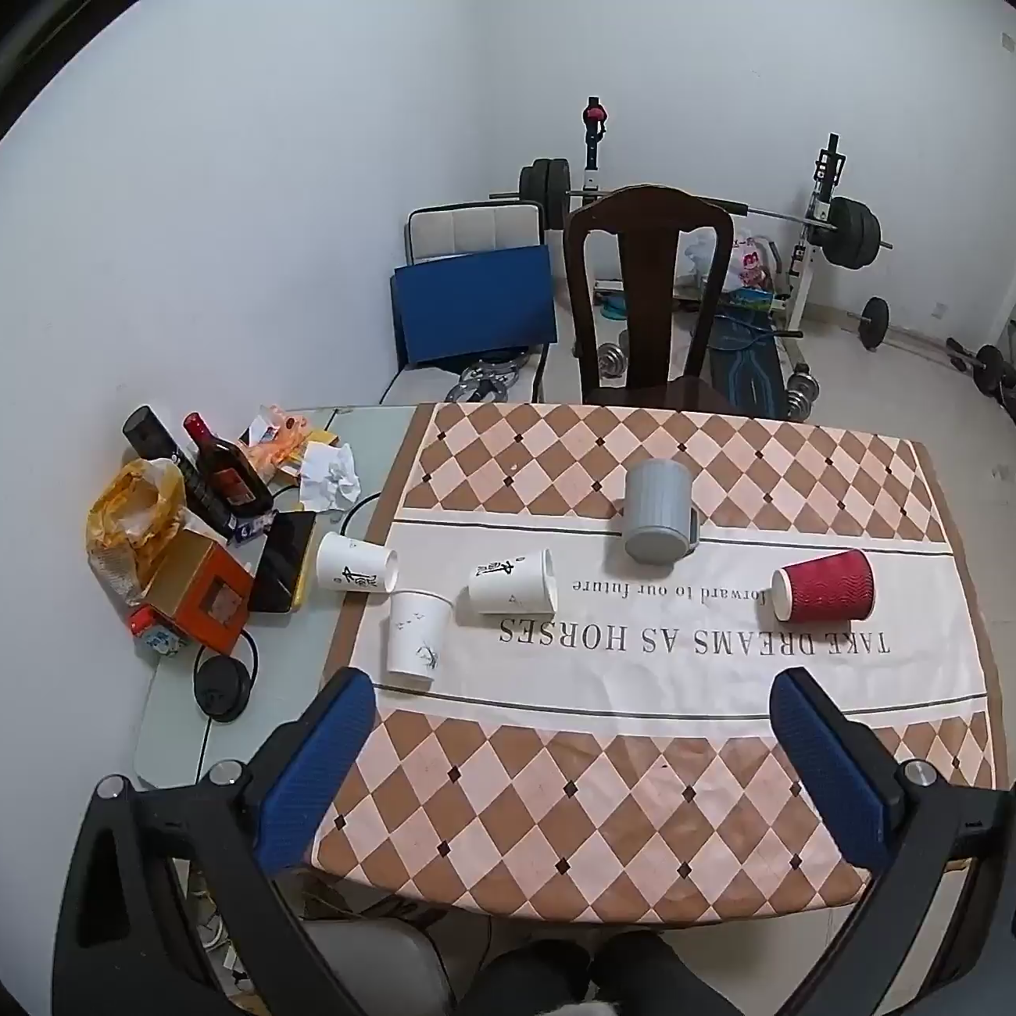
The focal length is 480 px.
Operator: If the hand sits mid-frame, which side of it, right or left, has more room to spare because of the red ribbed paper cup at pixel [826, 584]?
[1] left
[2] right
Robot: [1] left
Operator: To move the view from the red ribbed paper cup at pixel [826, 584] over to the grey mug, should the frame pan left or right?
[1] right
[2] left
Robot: [2] left
